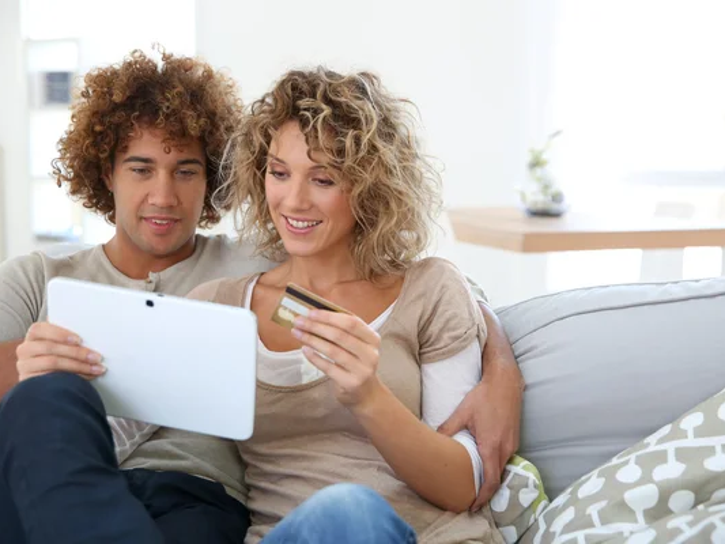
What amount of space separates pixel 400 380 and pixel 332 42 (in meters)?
3.19

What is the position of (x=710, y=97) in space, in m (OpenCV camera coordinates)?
(1.61, -0.81, 4.17)

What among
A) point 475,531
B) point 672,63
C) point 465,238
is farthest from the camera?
point 672,63

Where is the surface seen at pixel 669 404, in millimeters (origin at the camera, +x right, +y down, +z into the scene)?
(477, 206, 1398)

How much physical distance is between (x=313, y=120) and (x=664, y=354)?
0.66m

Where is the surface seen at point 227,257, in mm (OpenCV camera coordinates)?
(-253, -27, 1686)

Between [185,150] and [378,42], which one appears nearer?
[185,150]

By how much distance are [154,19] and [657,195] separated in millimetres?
2549

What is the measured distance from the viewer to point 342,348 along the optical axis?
3.66 ft

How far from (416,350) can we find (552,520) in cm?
32

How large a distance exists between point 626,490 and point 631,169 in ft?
10.7

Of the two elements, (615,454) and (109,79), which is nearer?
(615,454)

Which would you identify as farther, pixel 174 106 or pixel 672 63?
pixel 672 63

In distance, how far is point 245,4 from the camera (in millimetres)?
4184

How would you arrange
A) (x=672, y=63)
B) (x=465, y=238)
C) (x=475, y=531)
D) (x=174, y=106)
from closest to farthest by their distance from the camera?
(x=475, y=531) < (x=174, y=106) < (x=465, y=238) < (x=672, y=63)

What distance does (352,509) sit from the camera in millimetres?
1026

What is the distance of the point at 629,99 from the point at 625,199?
0.47 metres

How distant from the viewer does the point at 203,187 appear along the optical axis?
1.67m

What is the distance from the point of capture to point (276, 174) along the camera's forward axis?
142 cm

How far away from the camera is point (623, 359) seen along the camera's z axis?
4.71 feet

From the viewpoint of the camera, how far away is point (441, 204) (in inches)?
60.5

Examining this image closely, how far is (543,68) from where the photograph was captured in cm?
433

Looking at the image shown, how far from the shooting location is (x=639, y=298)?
1.51 metres
